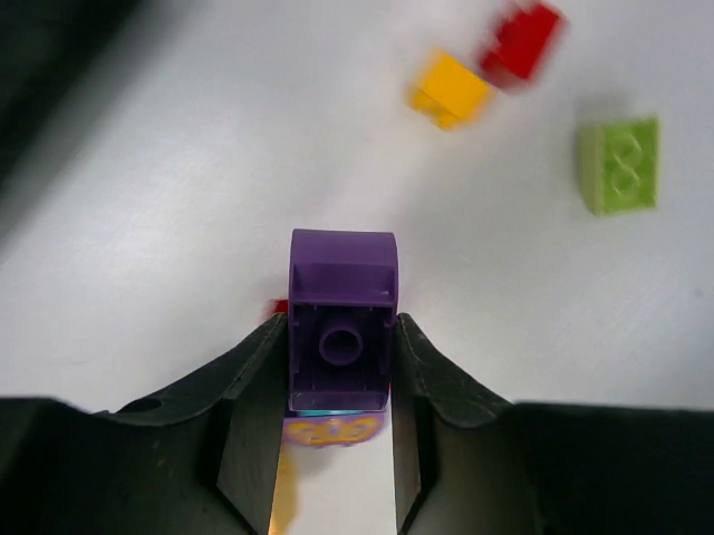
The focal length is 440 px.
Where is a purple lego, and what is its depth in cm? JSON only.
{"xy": [343, 272], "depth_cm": 12.2}
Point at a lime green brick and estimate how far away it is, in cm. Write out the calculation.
Position in the image: (618, 151)
Opposite edges: (619, 123), (619, 212)
Size in pixels = 212 - 123 = 89 px
Physical size: about 4.3 cm
Depth = focal length * physical size / size in pixels = 440 * 4.3 / 89 = 21.3 cm
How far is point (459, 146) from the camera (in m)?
0.226
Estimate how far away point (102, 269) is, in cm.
23.5
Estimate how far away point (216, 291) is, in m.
0.241
